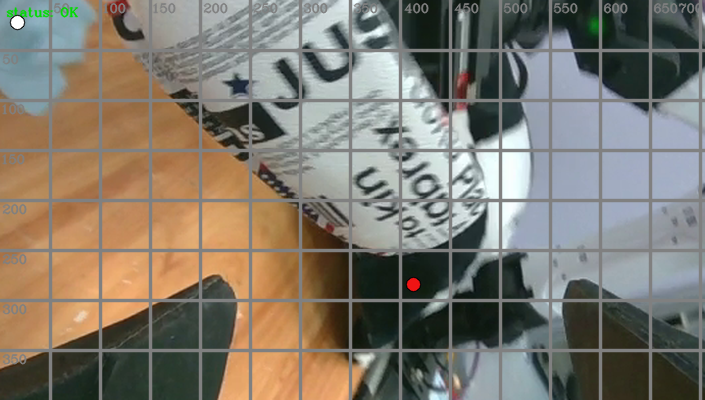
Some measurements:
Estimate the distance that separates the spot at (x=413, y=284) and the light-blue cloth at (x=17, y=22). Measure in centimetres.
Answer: Approx. 34.3 centimeters
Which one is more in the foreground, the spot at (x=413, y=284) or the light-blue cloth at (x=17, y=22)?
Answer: The light-blue cloth at (x=17, y=22)
